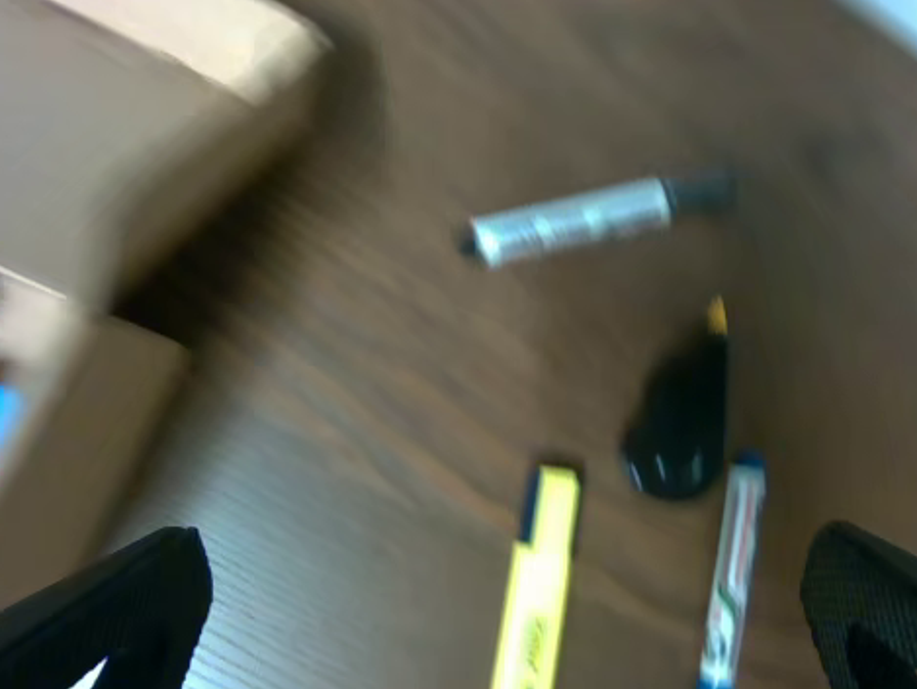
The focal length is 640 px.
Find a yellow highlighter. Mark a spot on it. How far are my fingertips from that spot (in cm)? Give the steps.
Where the fingertips would meet: at (497, 573), depth ~ 9.5 cm
Yellow highlighter: at (532, 619), depth ~ 27.1 cm
Ahead = object depth - fingertip depth = 27.1 - 9.5 = 17.6 cm
Right of the fingertips ~ 1.5 cm
Down from the fingertips ~ 8.5 cm
Total distance = sqrt(ahead**2 + right**2 + down**2) = sqrt(17.6**2 + 1.5**2 + 8.5**2) = 19.6 cm
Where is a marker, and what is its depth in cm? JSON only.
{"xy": [745, 482], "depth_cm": 29.0}
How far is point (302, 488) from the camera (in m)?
0.270
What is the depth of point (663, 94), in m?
0.319
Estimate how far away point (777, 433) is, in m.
0.310
